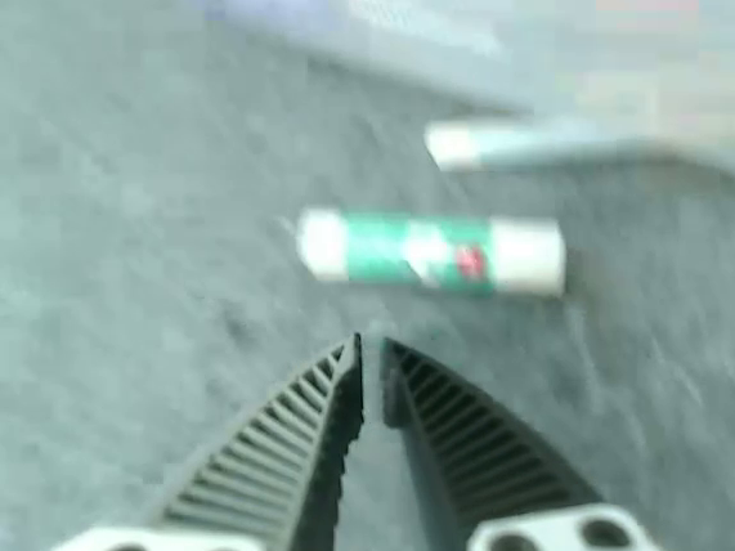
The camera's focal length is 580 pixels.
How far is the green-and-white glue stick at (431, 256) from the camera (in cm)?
19.6
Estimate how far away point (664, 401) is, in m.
0.17
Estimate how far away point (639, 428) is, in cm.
17.3
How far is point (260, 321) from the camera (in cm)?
20.2
